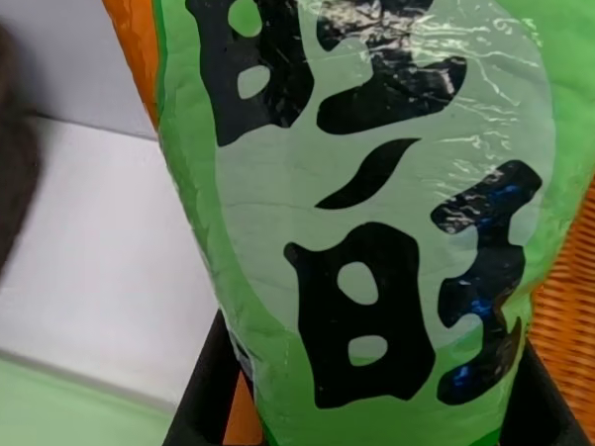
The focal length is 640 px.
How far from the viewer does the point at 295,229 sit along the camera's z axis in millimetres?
61

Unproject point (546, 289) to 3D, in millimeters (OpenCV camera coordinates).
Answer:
(137, 37, 351)

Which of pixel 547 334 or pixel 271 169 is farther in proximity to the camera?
pixel 547 334

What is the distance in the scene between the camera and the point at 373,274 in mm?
61

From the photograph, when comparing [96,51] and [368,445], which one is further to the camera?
[96,51]

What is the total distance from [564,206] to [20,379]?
37.9 centimetres

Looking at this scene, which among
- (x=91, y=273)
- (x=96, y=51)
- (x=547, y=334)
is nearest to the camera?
(x=547, y=334)

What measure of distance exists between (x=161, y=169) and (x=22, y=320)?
0.131 meters

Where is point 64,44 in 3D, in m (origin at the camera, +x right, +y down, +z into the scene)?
(-0.129, -0.099, 0.363)

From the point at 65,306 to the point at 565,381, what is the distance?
0.293m

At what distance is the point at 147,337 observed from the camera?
38.0cm

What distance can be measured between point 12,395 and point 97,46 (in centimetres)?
20.7

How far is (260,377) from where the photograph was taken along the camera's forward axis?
67mm

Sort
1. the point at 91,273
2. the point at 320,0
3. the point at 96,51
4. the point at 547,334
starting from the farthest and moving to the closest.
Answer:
the point at 91,273
the point at 96,51
the point at 547,334
the point at 320,0

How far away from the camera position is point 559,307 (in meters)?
0.345

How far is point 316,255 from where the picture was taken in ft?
0.200

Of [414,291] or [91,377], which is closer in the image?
[414,291]

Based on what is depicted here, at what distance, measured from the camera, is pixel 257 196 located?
6.1cm

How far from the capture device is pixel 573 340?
13.24 inches

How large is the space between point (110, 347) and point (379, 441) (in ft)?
1.115

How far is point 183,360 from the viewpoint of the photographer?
37.1 cm

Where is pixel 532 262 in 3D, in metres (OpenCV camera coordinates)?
(0.023, 0.004, 0.062)

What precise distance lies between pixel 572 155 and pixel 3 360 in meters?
0.386
